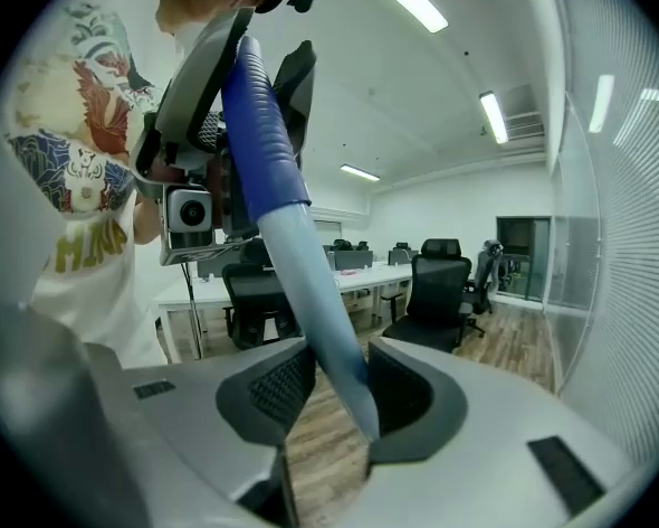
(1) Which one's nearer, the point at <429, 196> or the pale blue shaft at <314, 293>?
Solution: The pale blue shaft at <314, 293>.
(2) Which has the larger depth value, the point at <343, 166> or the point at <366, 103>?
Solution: The point at <343, 166>.
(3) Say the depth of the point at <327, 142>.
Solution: Approximately 3.2 m.
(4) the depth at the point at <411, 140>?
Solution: Approximately 2.8 m.
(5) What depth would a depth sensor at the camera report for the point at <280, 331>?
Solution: Approximately 1.1 m.
